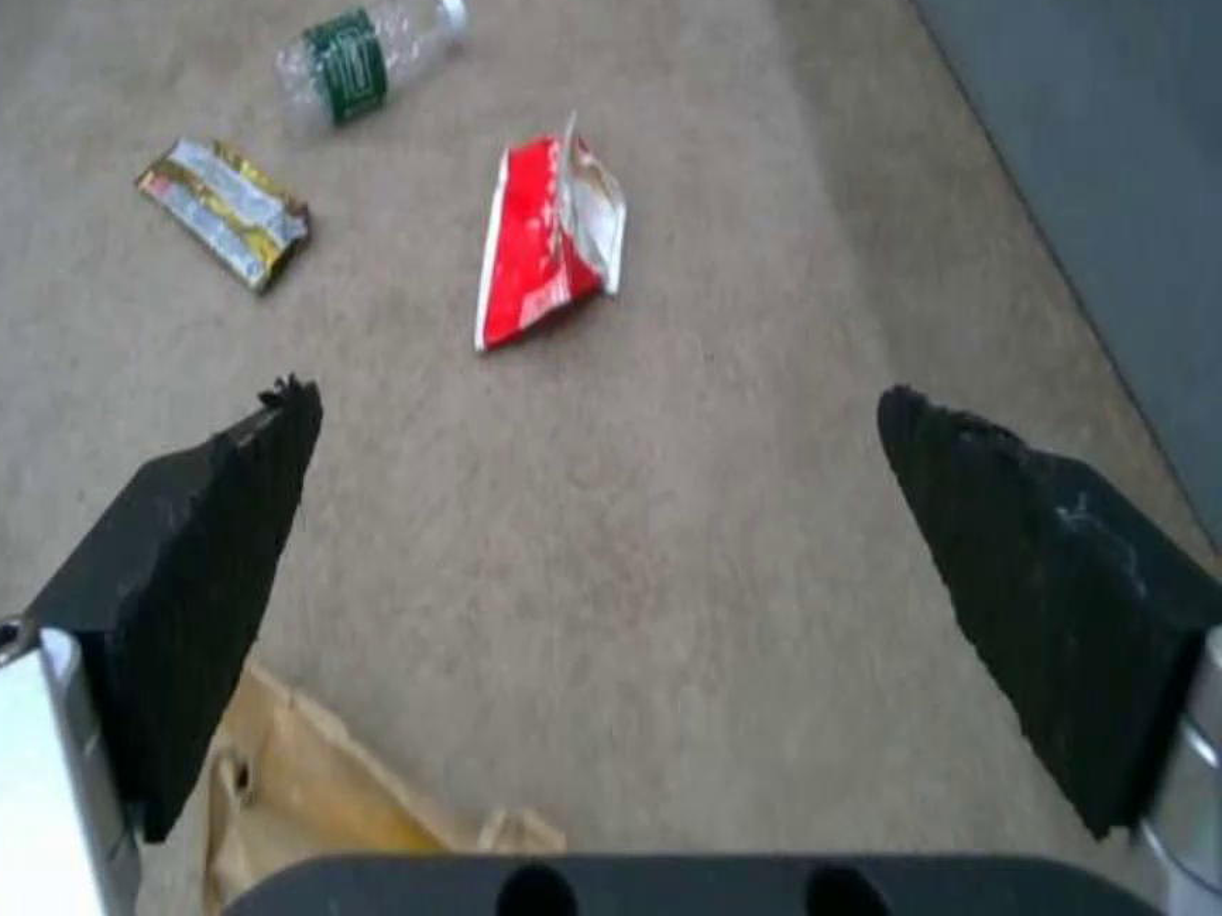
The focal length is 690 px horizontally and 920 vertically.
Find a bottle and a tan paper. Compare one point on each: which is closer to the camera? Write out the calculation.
Bottle: at (340, 71), depth ≈ 58.7 cm
Tan paper: at (298, 791), depth ≈ 28.5 cm
Compare the depths: 28.5 < 58.7
Closer to the camera: tan paper
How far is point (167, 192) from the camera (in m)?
0.59
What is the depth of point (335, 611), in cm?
37.5
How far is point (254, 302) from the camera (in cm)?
51.3
